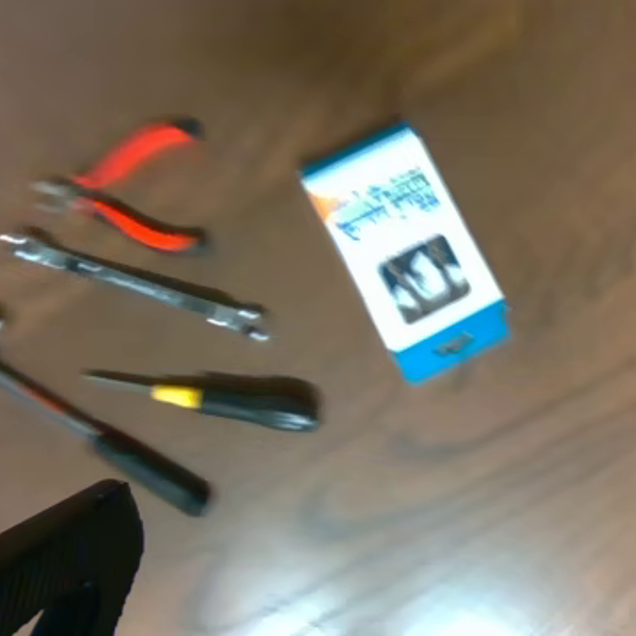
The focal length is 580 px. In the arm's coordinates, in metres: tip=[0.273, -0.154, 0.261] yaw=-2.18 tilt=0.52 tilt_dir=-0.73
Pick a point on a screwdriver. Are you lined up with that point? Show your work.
Screwdriver: at (251, 403)
Going straight down, the gripper lands at: (369, 407)
Offset right in the image: about -0.072 m
Offset up in the image: about 0.003 m
Image right, in the arm's axes = (cos(yaw), sin(yaw)) = (cos(-2.18), sin(-2.18)) = (-0.572, -0.820)
Image up, in the arm's axes = (-sin(yaw), cos(yaw)) = (0.820, -0.572)
Move = offset right * image right + offset up * image up = -0.072 * (-0.572, -0.820) + 0.003 * (0.820, -0.572) = (0.044, 0.057) m
Target = tip + move = (0.273, -0.154) + (0.044, 0.057) = (0.317, -0.097) m
Length of the move = sqrt(0.044^2 + 0.057^2) = 0.072 m
Lined up (within 0.02 m)? 0.072 >= 0.02, so no
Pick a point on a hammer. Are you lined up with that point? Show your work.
Hammer: at (165, 477)
Going straight down, the gripper lands at: (369, 407)
Offset right in the image: about -0.124 m
Offset up in the image: about -0.043 m
Image right, in the arm's axes = (cos(yaw), sin(yaw)) = (cos(-2.18), sin(-2.18)) = (-0.572, -0.820)
Image up, in the arm's axes = (-sin(yaw), cos(yaw)) = (0.820, -0.572)
Move = offset right * image right + offset up * image up = -0.124 * (-0.572, -0.820) + (-0.043) * (0.820, -0.572) = (0.036, 0.126) m
Target = tip + move = (0.273, -0.154) + (0.036, 0.126) = (0.309, -0.028) m
Length of the move = sqrt(0.036^2 + 0.126^2) = 0.131 m
Lined up (within 0.02 m)? 0.131 >= 0.02, so no
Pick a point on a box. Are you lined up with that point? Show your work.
Box: at (377, 191)
Going straight down, the gripper lands at: (369, 407)
Offset right in the image: about 0.002 m
Offset up in the image: about 0.132 m
Image right, in the arm's axes = (cos(yaw), sin(yaw)) = (cos(-2.18), sin(-2.18)) = (-0.572, -0.820)
Image up, in the arm's axes = (-sin(yaw), cos(yaw)) = (0.820, -0.572)
Move = offset right * image right + offset up * image up = 0.002 * (-0.572, -0.820) + 0.132 * (0.820, -0.572) = (0.107, -0.077) m
Target = tip + move = (0.273, -0.154) + (0.107, -0.077) = (0.380, -0.231) m
Length of the move = sqrt(0.107^2 + (-0.077)^2) = 0.132 m
Lined up (within 0.02 m)? 0.132 >= 0.02, so no
